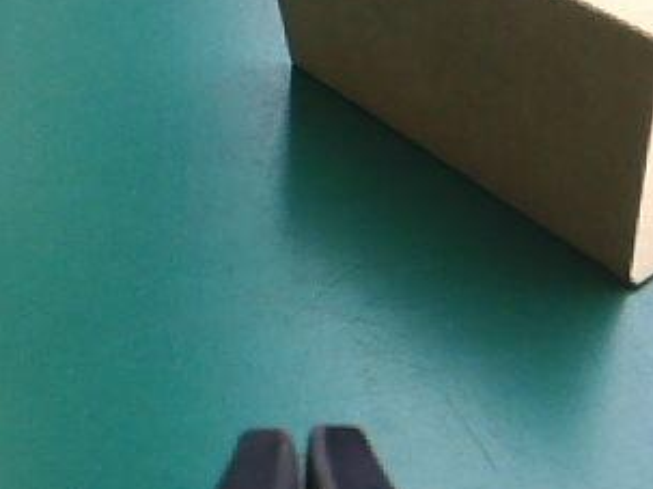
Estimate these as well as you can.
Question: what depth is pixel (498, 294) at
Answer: 0.354m.

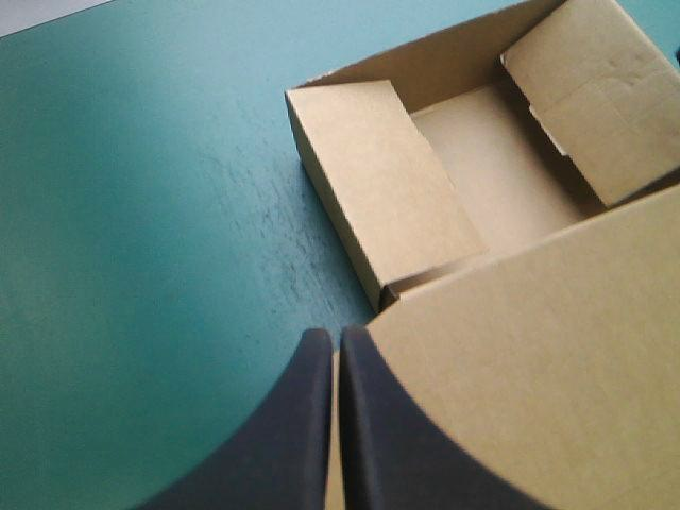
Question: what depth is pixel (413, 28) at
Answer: 0.580m.

